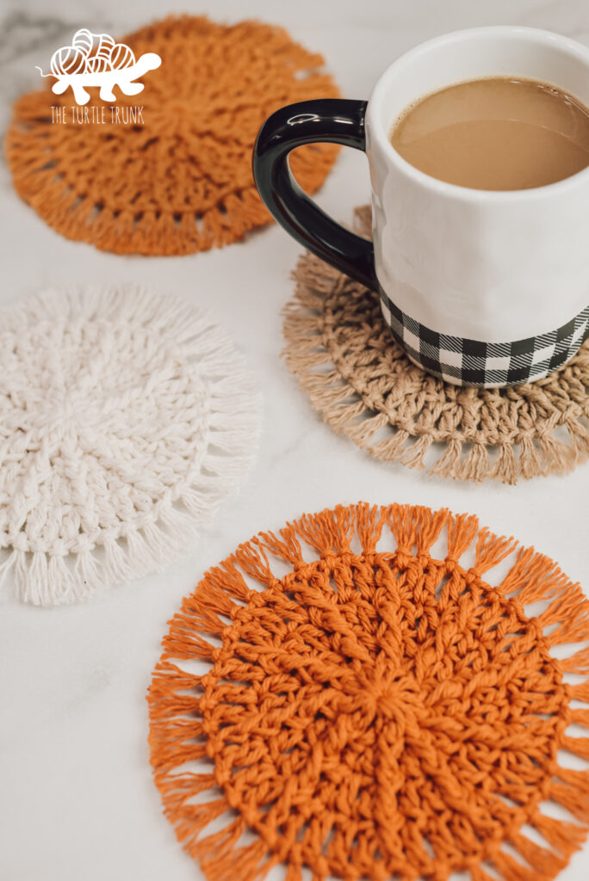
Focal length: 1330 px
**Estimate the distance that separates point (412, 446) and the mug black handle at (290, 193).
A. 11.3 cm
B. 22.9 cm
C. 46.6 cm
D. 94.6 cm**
A

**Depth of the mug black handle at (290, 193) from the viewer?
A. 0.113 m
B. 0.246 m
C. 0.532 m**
C

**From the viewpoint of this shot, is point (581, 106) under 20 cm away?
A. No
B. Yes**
A

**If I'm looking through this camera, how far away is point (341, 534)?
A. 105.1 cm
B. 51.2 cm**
B

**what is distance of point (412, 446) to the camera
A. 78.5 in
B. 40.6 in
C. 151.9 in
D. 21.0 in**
D

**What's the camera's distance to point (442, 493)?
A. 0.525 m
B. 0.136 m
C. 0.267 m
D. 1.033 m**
A

